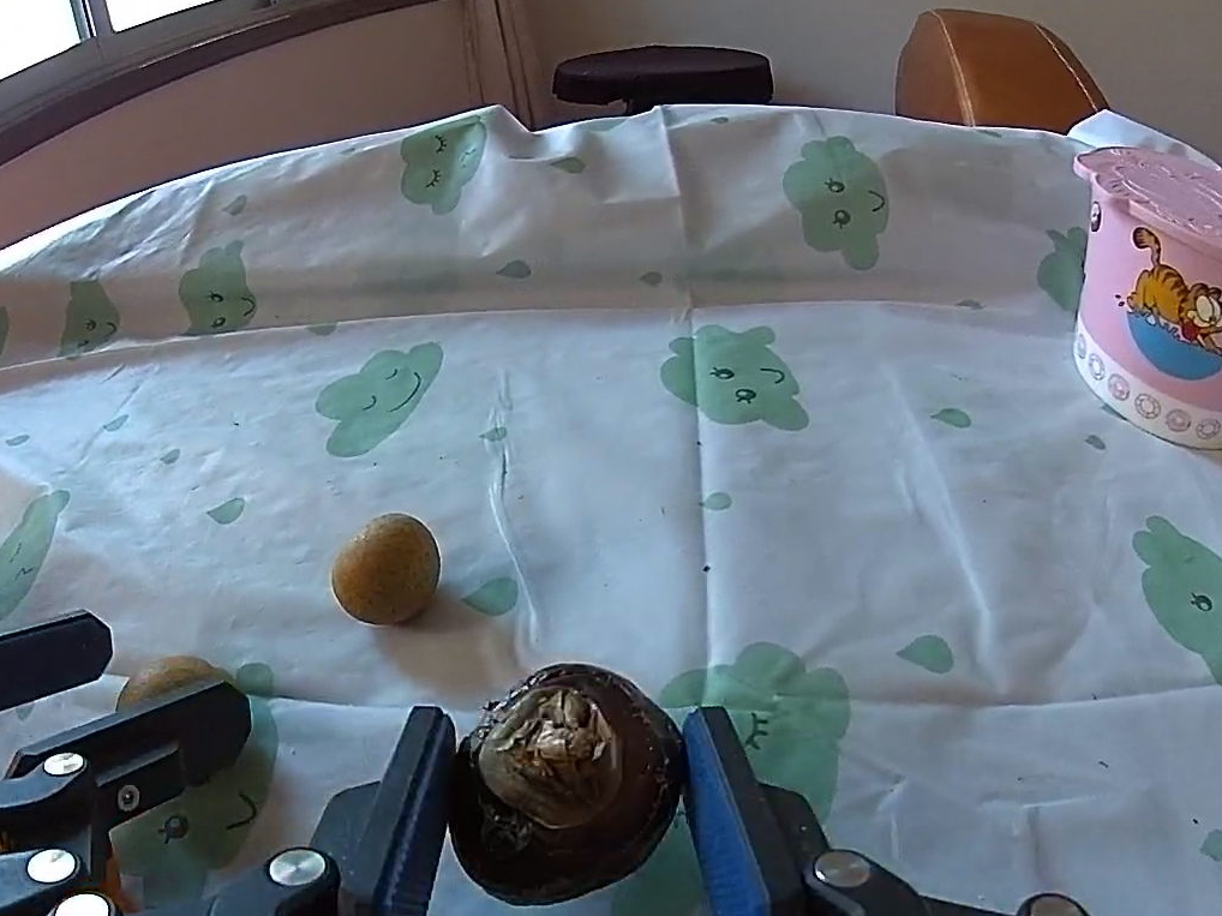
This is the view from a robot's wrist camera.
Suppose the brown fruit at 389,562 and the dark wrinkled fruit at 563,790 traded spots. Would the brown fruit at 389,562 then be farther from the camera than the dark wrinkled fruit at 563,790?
no

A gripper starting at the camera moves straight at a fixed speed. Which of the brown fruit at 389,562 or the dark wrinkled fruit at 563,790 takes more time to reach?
the brown fruit

